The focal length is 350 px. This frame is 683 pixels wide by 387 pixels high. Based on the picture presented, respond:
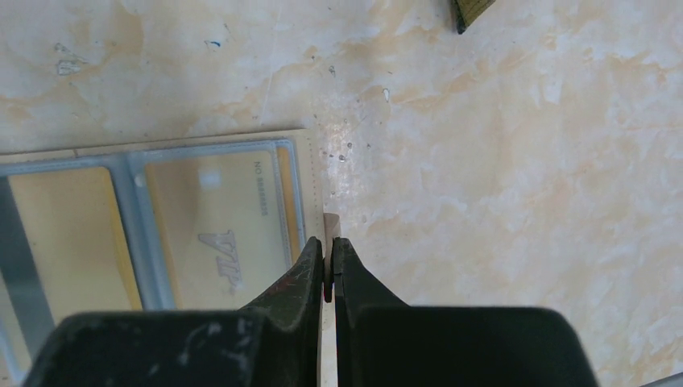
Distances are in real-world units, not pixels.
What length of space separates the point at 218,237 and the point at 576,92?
0.726 feet

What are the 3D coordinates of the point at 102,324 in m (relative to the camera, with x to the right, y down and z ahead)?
(-0.023, 0.012, 0.032)

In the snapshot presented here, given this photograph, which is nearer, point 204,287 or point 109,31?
point 109,31

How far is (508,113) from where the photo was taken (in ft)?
0.651

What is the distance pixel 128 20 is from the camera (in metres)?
0.142

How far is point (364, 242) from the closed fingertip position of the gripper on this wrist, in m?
0.046

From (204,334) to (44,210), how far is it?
0.530ft

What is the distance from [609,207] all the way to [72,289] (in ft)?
1.041

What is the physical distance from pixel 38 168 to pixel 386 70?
0.525 ft

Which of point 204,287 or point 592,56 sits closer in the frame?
point 204,287

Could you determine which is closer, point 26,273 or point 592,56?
point 26,273

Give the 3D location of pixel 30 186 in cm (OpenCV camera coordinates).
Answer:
(-13.0, -0.4, 14.3)

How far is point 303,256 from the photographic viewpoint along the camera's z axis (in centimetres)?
11.7

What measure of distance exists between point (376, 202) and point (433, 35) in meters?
0.091

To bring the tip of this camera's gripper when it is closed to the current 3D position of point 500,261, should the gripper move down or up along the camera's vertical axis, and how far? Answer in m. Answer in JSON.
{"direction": "down", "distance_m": 0.021}

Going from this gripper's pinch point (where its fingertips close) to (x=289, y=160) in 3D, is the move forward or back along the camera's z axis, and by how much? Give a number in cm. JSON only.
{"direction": "forward", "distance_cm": 2.1}

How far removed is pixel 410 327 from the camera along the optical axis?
3.3cm

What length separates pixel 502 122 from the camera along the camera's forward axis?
0.653 ft

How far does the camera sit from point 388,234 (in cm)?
19.5

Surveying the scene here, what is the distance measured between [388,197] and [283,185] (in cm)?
5.8

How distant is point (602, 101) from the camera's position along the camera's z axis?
21.5 centimetres

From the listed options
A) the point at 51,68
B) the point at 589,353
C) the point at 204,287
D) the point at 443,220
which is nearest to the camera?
the point at 51,68

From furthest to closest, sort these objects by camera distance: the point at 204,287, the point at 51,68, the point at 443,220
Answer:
the point at 443,220, the point at 204,287, the point at 51,68

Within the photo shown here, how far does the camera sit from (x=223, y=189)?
164mm

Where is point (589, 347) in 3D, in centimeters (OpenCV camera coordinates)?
(18.8, 11.5, 26.2)

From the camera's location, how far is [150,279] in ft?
0.538

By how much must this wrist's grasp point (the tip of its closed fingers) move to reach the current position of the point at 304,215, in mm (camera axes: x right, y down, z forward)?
(-15, -10, 30)
